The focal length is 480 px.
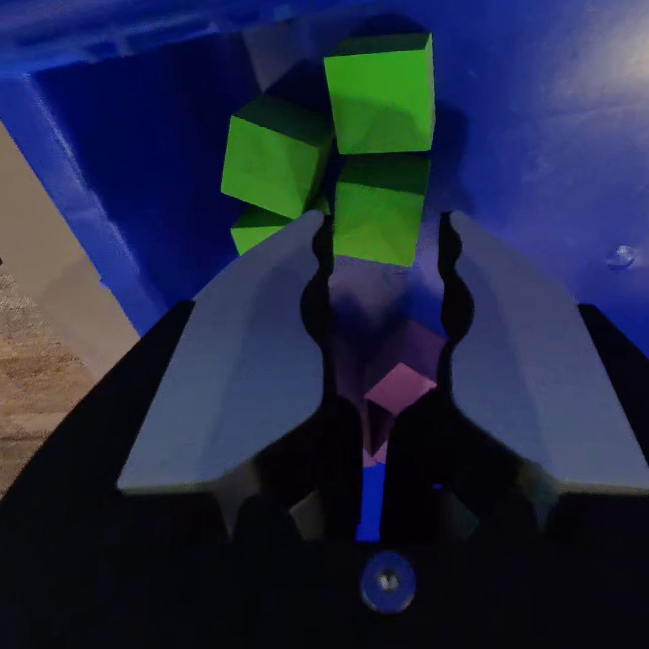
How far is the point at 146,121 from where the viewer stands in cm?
13.7

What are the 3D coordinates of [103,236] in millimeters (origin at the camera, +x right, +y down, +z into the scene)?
(-57, -25, 133)

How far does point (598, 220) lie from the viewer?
0.142m

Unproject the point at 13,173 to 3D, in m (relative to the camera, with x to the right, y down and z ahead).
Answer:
(-0.115, -0.060, 0.192)

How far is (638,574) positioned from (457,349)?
0.038 meters

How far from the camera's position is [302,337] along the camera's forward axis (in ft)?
0.290

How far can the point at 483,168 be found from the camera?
0.141 metres

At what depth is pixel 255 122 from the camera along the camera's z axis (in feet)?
0.410

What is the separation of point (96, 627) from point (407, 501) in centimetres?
5.3

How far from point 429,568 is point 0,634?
4.4 centimetres

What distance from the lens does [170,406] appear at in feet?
0.262

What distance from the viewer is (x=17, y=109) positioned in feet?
0.372

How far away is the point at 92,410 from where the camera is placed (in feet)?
0.263

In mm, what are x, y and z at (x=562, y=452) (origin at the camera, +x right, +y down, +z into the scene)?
(34, 17, 67)

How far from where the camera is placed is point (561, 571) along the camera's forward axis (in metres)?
0.053
